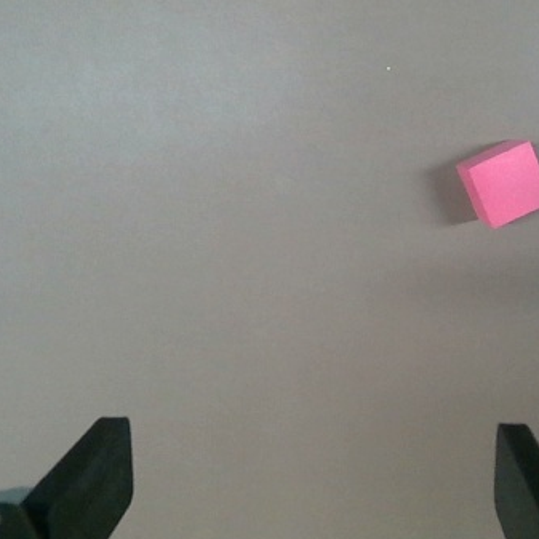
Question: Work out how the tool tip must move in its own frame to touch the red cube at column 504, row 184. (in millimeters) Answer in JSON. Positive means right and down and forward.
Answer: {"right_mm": 143, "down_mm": -63, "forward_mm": 391}

